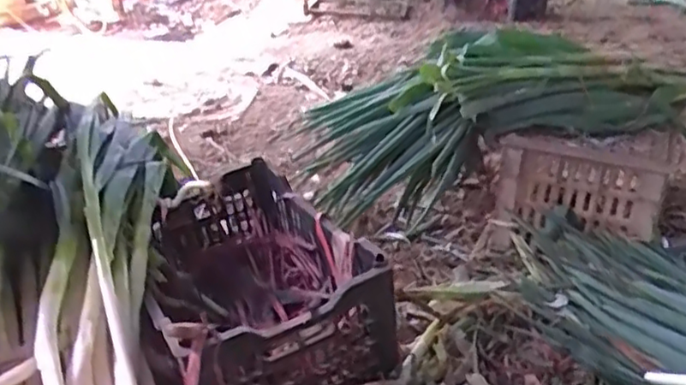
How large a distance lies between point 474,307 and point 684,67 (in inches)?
29.76

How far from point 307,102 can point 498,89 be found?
1.058 m

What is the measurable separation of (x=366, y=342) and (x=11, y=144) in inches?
25.18

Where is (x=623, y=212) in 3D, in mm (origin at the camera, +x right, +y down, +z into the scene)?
(567, 41, 1300)

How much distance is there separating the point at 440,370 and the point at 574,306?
10.65 inches

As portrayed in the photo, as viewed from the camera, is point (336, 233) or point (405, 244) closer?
point (336, 233)

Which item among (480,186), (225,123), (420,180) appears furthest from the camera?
(225,123)

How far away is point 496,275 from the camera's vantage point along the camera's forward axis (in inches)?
51.29

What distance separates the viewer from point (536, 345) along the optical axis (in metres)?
1.073

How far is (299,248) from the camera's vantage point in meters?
1.208

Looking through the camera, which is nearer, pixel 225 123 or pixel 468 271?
pixel 468 271

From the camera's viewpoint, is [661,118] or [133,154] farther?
[661,118]

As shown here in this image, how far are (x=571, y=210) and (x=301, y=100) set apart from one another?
1193 millimetres

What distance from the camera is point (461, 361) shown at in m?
1.064

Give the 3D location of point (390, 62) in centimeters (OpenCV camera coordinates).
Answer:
(21.3, -57.5, 287.7)

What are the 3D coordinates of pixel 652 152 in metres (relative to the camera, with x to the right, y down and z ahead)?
(0.616, -0.079, 1.279)

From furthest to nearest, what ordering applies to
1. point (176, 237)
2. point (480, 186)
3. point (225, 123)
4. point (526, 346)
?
point (225, 123)
point (480, 186)
point (176, 237)
point (526, 346)

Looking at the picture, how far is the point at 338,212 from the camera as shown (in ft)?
4.970

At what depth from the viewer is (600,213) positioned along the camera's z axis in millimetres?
1305

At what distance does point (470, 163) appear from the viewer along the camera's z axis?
1643 millimetres

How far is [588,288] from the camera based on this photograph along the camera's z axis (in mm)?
1137

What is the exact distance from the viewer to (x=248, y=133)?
208.0 centimetres

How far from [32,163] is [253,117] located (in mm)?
1070
